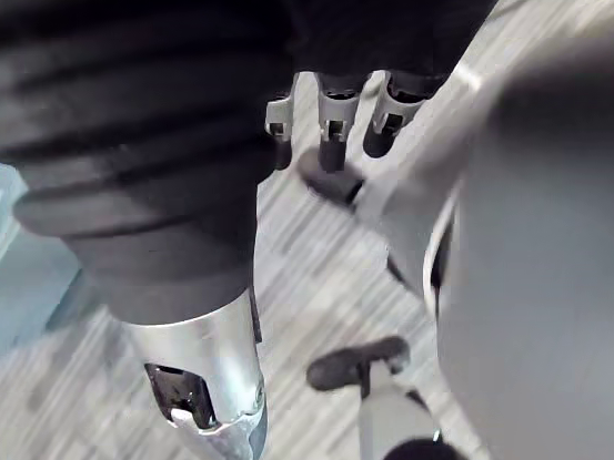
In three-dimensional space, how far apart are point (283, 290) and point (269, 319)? around 0.061 m
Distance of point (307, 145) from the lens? around 0.585 m
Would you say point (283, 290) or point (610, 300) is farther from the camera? point (283, 290)
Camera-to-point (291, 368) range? around 0.606 m
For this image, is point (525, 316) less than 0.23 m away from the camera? yes
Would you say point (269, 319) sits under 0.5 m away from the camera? no
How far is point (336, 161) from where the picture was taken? around 0.231 m
